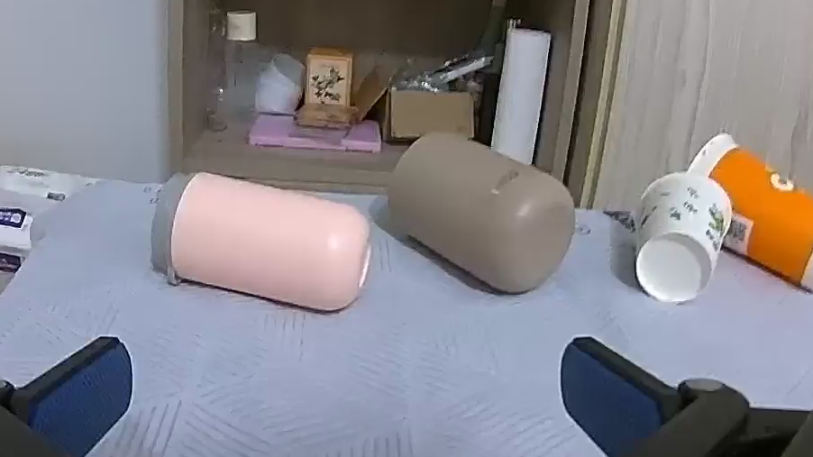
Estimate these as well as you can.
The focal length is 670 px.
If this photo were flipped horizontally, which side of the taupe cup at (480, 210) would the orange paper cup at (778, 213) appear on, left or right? Left
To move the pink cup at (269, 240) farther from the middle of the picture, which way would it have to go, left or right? Left
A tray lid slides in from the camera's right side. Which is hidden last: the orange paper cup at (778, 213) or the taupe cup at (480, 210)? The taupe cup
